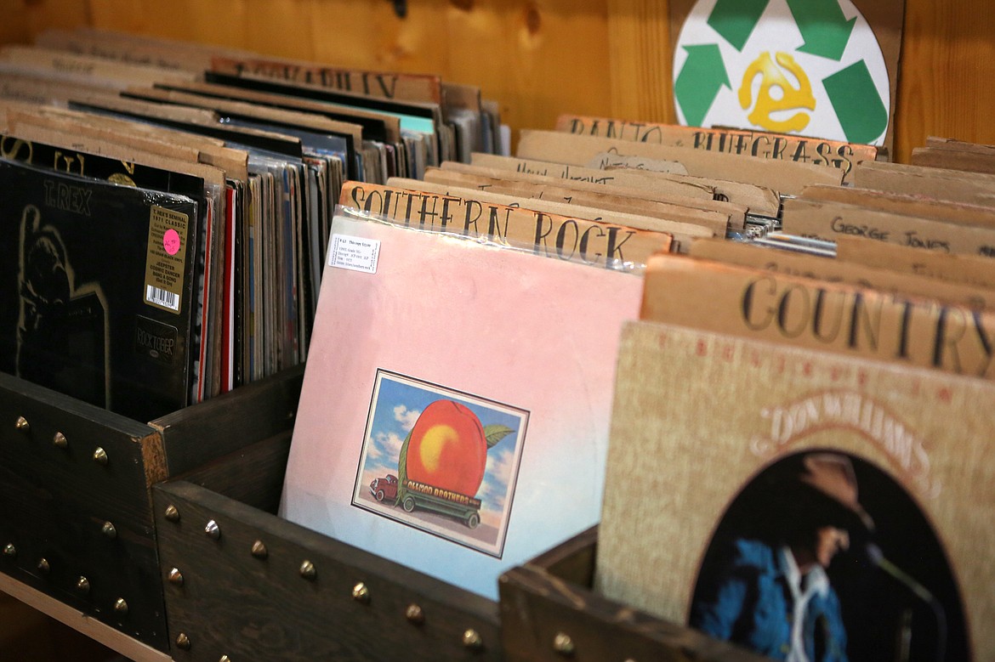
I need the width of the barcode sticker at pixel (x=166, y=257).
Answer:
0.04 metres.
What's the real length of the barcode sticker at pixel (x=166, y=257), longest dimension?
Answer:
0.10 metres.
